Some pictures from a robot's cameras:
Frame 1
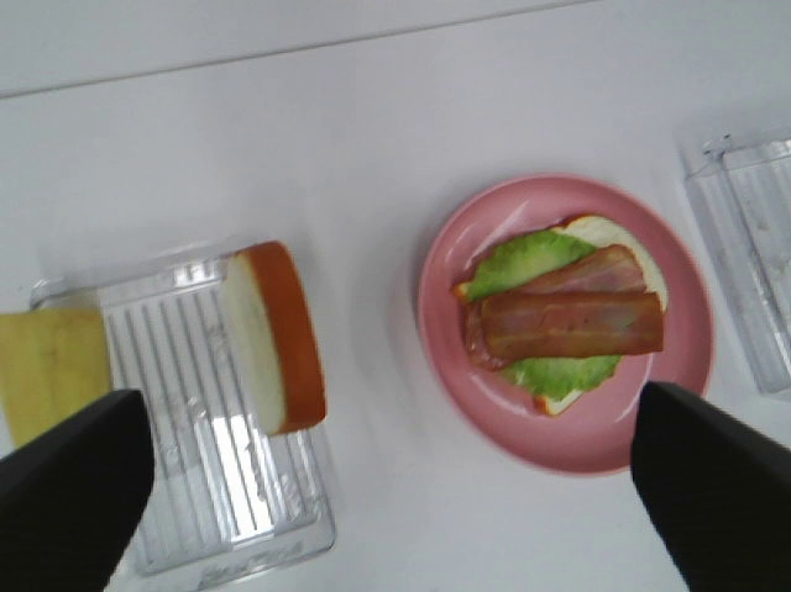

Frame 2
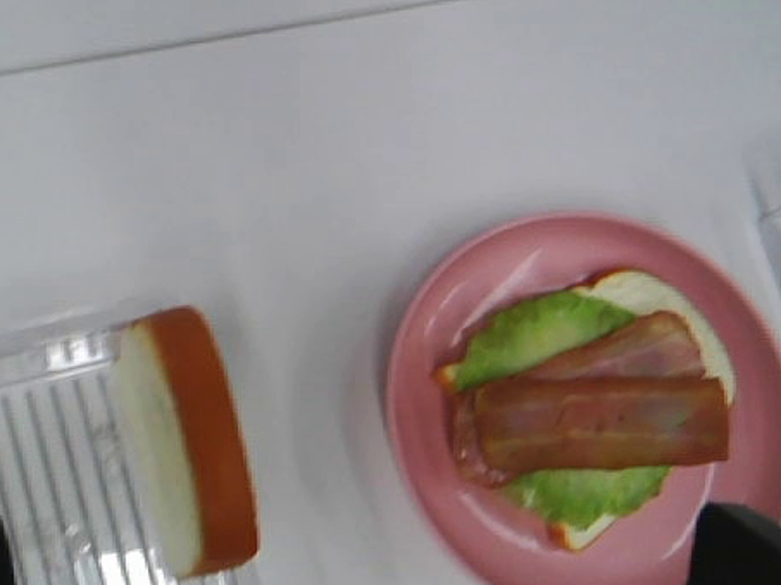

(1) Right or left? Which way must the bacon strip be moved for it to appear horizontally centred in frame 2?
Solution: left
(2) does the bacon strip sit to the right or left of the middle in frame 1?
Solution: right
